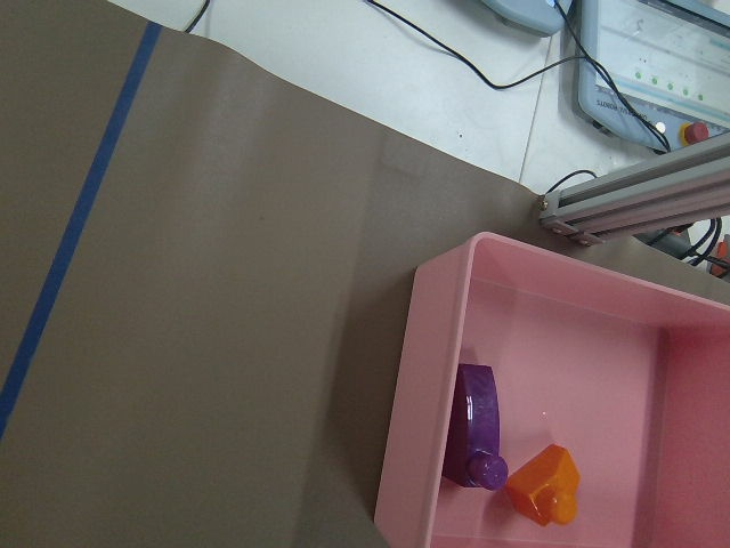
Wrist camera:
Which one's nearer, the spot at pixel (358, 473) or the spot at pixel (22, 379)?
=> The spot at pixel (22, 379).
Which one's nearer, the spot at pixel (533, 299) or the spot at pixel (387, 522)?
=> The spot at pixel (387, 522).
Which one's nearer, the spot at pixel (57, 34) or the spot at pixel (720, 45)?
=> The spot at pixel (57, 34).
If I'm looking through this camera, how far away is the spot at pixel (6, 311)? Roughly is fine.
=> 350 mm.
